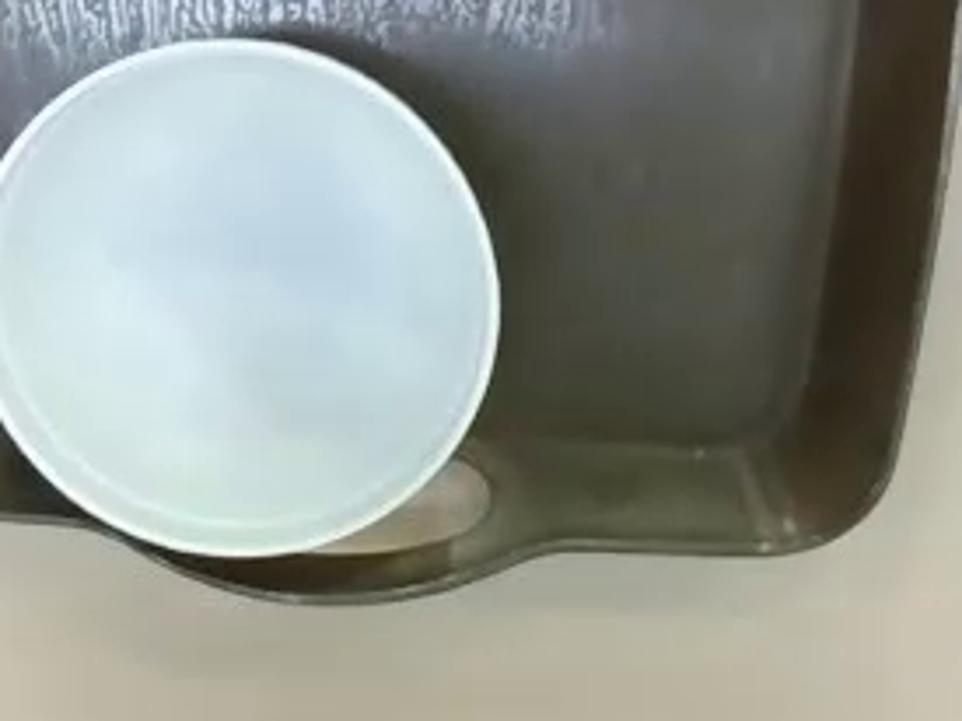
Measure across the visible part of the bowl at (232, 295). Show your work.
Physical size ≈ 11.5 cm
Edges: (234, 40), (234, 558)
Size in the image = 558 - 40 = 518 px
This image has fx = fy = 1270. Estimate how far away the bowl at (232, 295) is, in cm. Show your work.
Distance from the camera = focal length · physical size / size in the image = 1270 · 11.5 / 518 = 28.2 cm
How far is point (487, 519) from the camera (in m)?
0.319
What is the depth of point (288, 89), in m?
0.275
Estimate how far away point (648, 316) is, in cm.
31.6
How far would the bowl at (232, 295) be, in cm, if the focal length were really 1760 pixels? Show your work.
Distance from the camera = focal length · physical size / size in the image = 1760 · 11.5 / 518 = 39.1 cm
